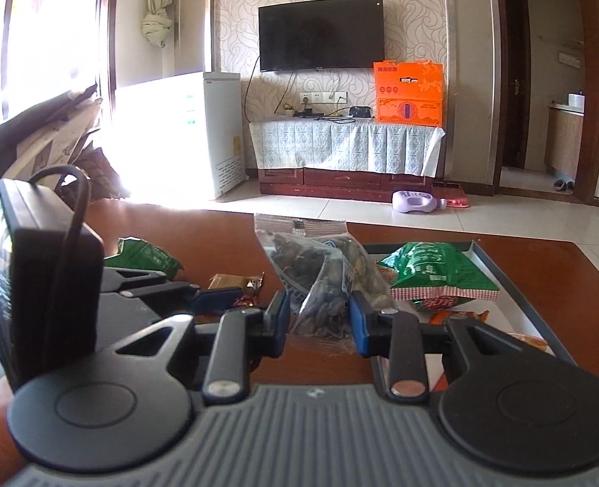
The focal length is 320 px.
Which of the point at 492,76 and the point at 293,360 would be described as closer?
the point at 293,360

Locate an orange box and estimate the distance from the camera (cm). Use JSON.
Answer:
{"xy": [410, 93], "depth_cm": 168.8}

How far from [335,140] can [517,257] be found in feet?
5.672

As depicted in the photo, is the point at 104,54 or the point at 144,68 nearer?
the point at 104,54

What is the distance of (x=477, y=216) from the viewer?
181.1 cm

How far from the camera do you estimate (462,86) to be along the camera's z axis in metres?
1.913

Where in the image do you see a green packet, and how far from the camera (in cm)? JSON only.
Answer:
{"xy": [435, 269], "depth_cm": 29.7}

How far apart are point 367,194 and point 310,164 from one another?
0.447 m

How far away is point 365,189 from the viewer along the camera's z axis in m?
2.098

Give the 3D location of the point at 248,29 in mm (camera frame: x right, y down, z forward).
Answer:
(-474, -1834, 2258)

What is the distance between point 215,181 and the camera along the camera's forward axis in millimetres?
2280

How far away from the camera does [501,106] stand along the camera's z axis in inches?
73.28

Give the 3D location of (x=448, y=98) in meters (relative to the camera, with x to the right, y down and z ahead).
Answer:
(1.107, -1.073, 1.990)

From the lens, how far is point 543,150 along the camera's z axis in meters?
2.951

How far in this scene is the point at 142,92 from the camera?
207.8 cm

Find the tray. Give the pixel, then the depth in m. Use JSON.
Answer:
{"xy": [513, 314], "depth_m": 0.286}

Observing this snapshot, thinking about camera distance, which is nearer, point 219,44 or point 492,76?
point 492,76

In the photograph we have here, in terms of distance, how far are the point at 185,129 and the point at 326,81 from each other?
3.810 ft

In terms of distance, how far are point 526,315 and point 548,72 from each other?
13.604ft

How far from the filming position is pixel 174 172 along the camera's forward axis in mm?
2316

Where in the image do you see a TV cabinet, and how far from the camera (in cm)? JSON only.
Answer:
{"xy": [346, 150], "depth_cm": 200.4}
